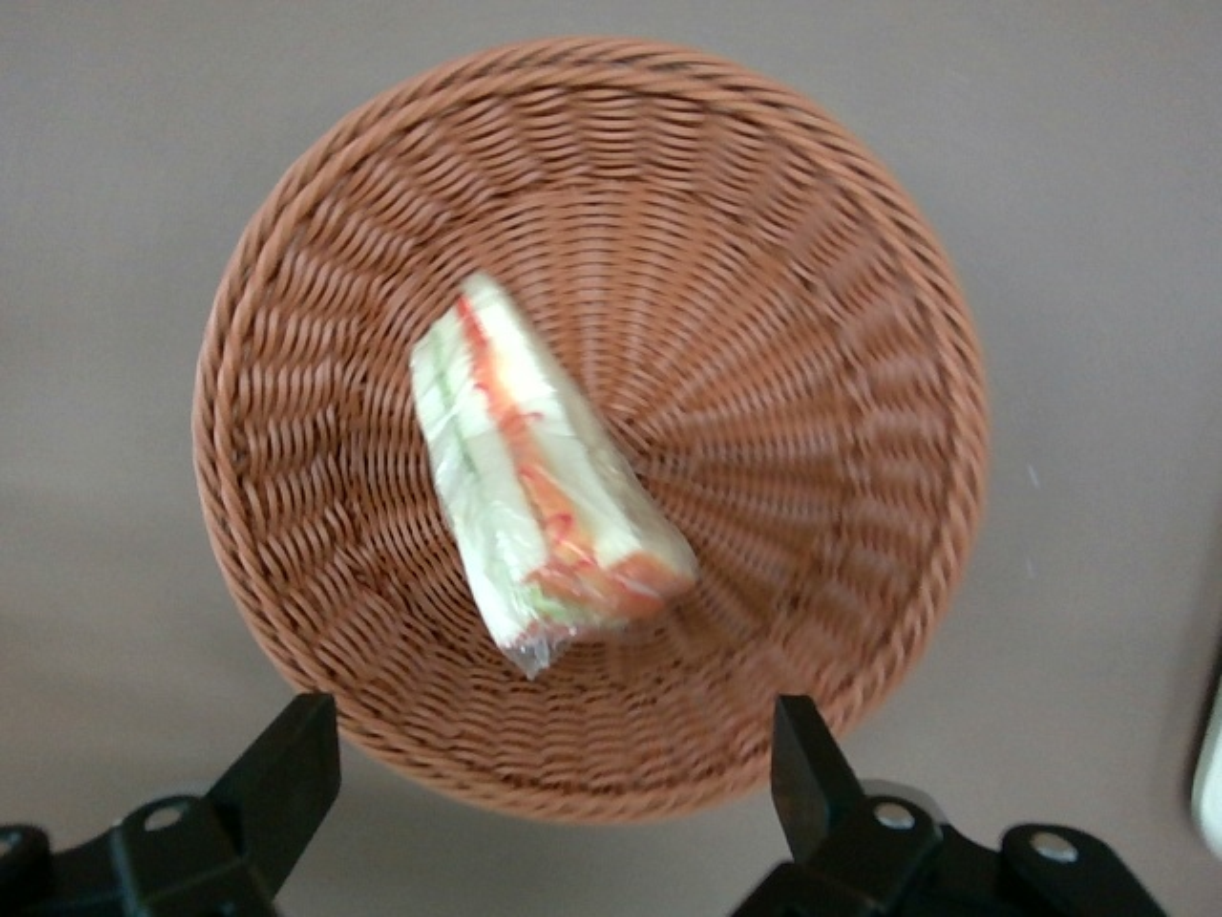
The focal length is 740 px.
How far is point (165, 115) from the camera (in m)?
0.30
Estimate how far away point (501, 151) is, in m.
0.28
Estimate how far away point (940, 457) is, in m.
0.28
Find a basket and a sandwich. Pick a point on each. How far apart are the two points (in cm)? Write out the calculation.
Basket: pixel (821, 383), depth: about 30.6 cm
Sandwich: pixel (541, 478), depth: about 21.9 cm
Offset in the image plane: about 11.4 cm
Depth offset = 30.6 - 21.9 = 8.7 cm
Total distance = sqrt(offset in the image plane^2 + depth offset^2) = sqrt(11.4^2 + 8.7^2) = 14.3 cm
